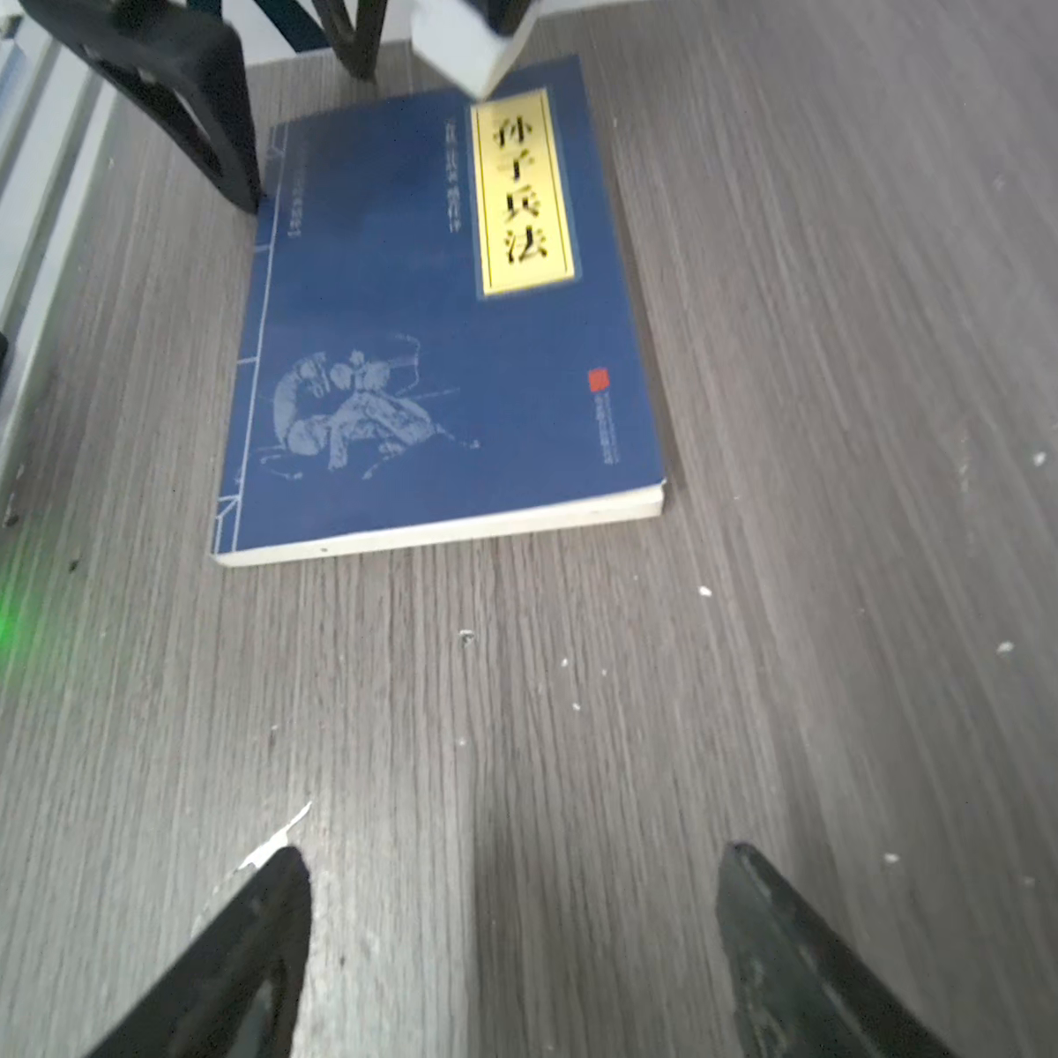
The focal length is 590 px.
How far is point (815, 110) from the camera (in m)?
0.230
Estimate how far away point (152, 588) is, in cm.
17.6
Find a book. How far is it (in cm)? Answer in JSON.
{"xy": [441, 391], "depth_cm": 18.0}
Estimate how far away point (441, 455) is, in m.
0.170
